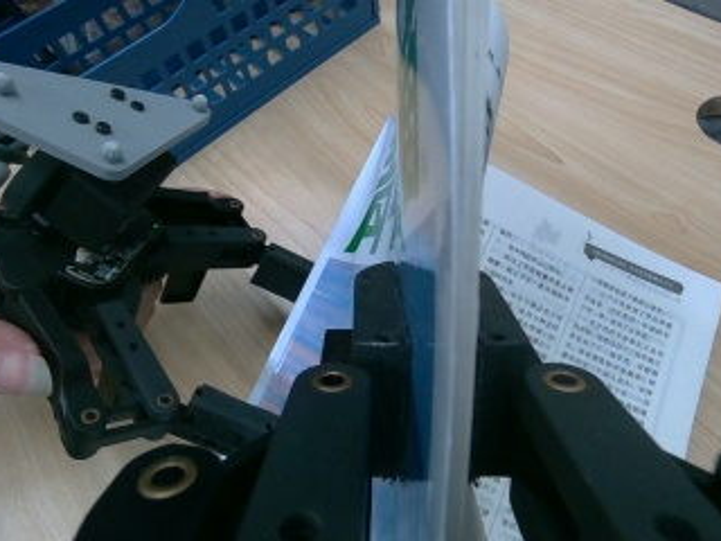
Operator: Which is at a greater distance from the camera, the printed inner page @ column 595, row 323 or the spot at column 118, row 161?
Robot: The printed inner page @ column 595, row 323
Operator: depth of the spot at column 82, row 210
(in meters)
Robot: 0.166 m
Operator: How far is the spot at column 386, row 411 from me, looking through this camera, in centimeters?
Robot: 8.1 cm
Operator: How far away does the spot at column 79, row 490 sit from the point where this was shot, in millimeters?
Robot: 254 mm
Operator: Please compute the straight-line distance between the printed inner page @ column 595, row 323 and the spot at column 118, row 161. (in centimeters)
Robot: 23.6 cm
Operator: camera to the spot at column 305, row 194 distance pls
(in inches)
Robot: 13.0 in
